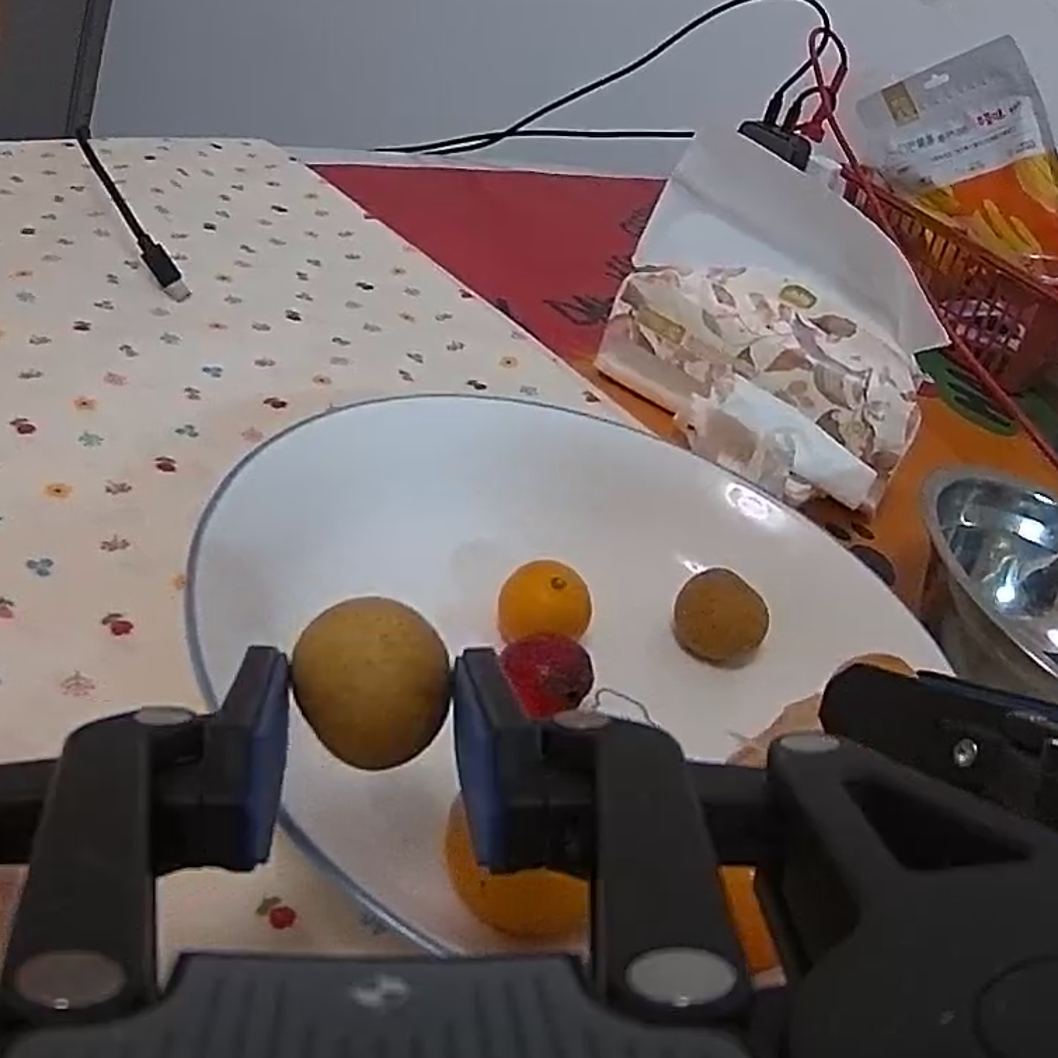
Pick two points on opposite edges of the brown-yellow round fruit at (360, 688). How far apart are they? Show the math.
Real size ≈ 2.3 cm
Opposite edges: (311, 726), (436, 633)
Size in the image = sqrt((436 - 311)^2 + (726 - 633)^2) = 156 px
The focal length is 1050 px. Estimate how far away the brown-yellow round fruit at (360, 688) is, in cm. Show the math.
Depth = focal length * real size / size in the image = 1050 * 2.3 / 156 = 15.5 cm
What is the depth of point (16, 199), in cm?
45.7
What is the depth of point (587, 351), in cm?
47.4
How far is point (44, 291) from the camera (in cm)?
38.2
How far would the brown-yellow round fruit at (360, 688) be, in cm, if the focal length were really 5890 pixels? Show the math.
Depth = focal length * real size / size in the image = 5890 * 2.3 / 156 = 86.8 cm
